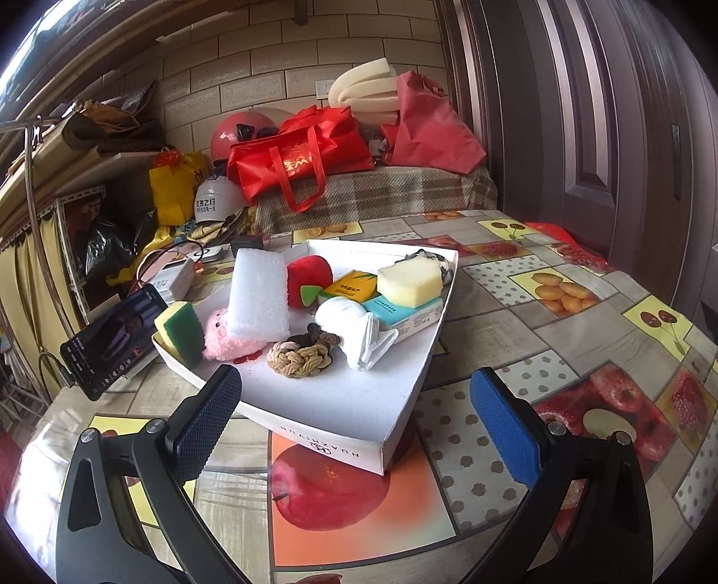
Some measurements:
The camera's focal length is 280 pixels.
The pink plush at (x=224, y=342) or the white tray at (x=341, y=404), farther from camera?
pink plush
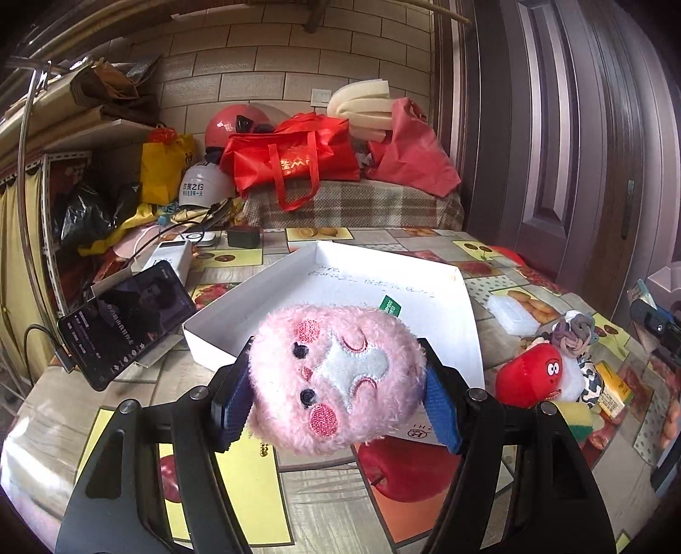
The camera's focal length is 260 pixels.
The white shallow box at (x=425, y=294) or the phone at (x=123, y=324), farther from camera?
white shallow box
